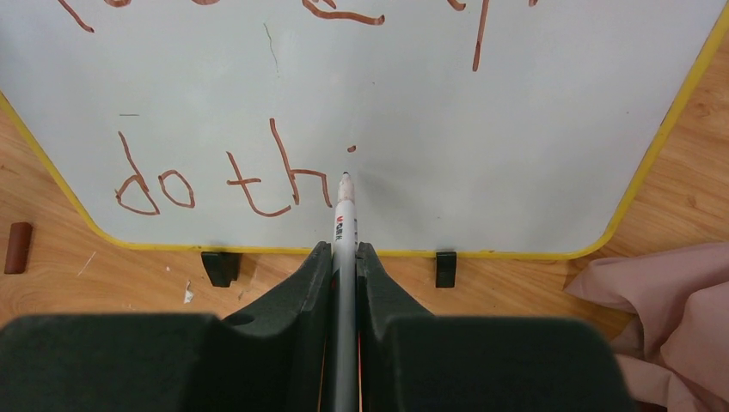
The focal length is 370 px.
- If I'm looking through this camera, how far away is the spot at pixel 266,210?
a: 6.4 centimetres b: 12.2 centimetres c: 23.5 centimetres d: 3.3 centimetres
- c
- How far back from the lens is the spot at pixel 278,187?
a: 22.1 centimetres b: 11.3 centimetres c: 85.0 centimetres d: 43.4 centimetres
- a
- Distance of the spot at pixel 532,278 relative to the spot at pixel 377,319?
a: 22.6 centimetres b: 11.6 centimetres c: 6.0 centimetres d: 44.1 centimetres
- a
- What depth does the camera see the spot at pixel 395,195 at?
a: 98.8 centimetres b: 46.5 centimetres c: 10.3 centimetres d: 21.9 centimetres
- d
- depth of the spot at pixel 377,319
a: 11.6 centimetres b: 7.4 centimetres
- b
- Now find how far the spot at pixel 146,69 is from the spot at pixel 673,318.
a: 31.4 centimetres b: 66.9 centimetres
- a
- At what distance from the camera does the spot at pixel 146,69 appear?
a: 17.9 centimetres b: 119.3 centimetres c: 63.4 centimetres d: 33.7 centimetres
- a
